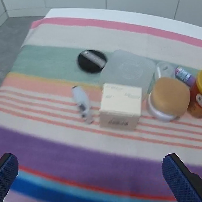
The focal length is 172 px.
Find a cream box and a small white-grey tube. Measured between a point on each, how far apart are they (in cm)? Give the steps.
Cream box: at (120, 105), depth ≈ 21.0 cm
Small white-grey tube: at (82, 105), depth ≈ 23.6 cm
Offset in the image plane ≈ 4.9 cm
Depth offset = 23.6 - 21.0 = 2.6 cm
Straight-line distance = √(offset in the image plane² + depth offset²) = √(4.9² + 2.6²) = 5.5 cm
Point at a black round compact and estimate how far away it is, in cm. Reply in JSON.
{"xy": [91, 60], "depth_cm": 29.9}
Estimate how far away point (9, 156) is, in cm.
9.5
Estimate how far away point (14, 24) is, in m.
1.215
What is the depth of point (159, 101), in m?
0.233
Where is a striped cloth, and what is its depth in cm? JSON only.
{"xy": [119, 157], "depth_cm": 22.7}
